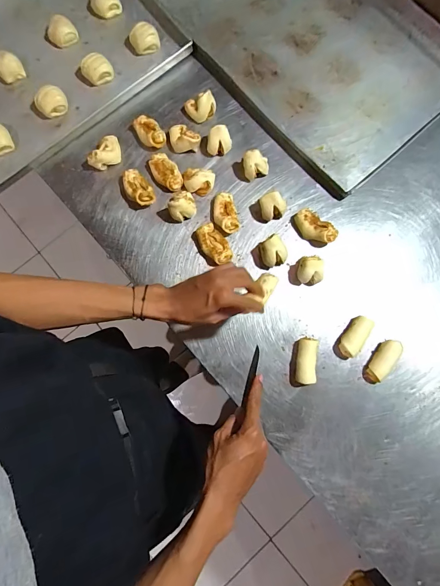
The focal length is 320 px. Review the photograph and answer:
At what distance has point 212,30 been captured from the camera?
776 mm

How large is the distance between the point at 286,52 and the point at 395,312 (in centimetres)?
64.4

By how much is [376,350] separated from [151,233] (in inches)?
19.98

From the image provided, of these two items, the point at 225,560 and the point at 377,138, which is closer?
the point at 377,138

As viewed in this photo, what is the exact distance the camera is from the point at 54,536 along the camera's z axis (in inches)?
9.62

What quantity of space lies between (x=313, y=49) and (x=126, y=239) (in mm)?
626

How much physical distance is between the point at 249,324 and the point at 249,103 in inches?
19.99

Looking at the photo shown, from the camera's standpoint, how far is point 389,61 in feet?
2.457

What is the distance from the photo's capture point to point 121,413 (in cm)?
41.9

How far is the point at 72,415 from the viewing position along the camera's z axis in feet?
1.078

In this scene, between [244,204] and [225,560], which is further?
[225,560]

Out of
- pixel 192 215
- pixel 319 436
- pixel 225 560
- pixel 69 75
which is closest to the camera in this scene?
pixel 319 436

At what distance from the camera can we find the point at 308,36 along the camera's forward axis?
0.753 metres

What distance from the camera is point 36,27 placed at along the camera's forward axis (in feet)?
2.476

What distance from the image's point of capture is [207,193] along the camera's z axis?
67.5 cm

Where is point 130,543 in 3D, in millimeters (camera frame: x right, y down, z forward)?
(-96, 269, 339)

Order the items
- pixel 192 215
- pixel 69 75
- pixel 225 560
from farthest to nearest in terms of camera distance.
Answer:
pixel 225 560 → pixel 69 75 → pixel 192 215

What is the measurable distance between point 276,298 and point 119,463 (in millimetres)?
397

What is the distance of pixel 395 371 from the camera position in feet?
2.016

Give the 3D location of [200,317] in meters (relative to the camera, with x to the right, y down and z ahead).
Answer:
(-0.029, 0.036, 0.463)

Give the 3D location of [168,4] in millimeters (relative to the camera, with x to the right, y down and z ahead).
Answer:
(-126, -708, 776)

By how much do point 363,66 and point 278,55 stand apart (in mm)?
202
